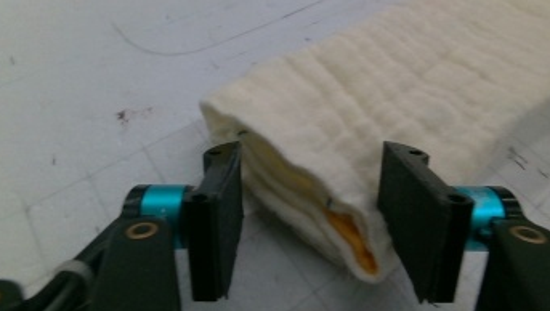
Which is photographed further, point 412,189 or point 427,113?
point 427,113

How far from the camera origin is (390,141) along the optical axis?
0.103 m

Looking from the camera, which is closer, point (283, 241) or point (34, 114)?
point (283, 241)

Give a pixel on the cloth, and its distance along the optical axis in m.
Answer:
(385, 122), 0.107 m

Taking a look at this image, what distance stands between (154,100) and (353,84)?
2.98 inches

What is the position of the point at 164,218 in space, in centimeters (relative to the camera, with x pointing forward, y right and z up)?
(7.2, -2.3, -1.3)

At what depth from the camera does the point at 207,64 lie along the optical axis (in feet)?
0.483

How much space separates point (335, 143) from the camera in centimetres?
10.0

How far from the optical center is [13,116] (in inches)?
5.05

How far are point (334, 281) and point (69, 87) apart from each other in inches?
4.82

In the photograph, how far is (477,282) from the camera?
0.093 m

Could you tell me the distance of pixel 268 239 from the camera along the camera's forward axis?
0.350ft

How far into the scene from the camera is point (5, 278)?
0.325ft

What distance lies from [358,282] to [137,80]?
0.112 metres

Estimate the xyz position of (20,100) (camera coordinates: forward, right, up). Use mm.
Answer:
(132, -97, 21)

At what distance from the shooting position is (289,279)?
102mm

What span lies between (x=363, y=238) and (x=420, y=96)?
2.23 inches
